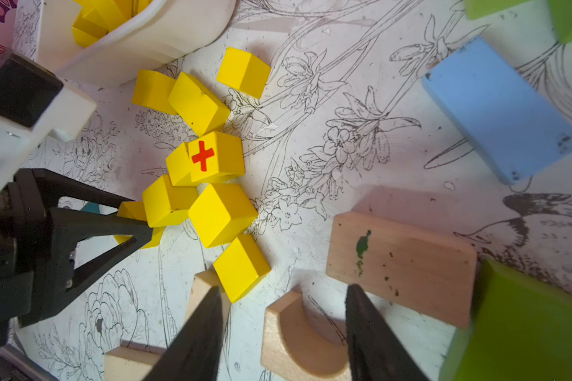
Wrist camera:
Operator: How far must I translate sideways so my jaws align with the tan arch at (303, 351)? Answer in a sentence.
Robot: Compared with the fingertips, the tan arch at (303, 351) sits off to the side by 0.011 m right.
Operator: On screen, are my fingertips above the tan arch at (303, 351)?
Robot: Yes.
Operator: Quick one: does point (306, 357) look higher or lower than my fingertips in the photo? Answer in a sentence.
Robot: In the photo, point (306, 357) appears lower than the fingertips.
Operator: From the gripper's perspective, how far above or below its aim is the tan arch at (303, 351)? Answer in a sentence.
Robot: The gripper's vertical error to the tan arch at (303, 351), expressed in its own frame, is 0.066 m down.
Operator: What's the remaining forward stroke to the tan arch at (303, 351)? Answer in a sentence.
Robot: Along the tool axis, the tan arch at (303, 351) sits beyond the tool tip by 0.019 m.
